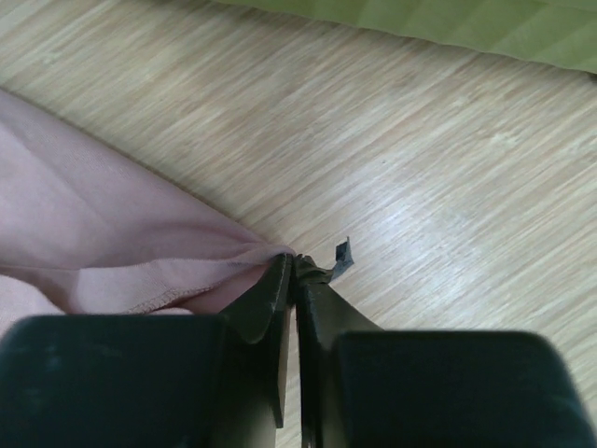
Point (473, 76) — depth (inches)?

6.6 inches.

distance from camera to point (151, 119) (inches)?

6.4 inches.

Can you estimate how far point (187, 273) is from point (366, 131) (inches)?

4.1 inches.

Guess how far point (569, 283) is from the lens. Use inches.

6.9 inches.

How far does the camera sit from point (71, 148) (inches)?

6.1 inches.

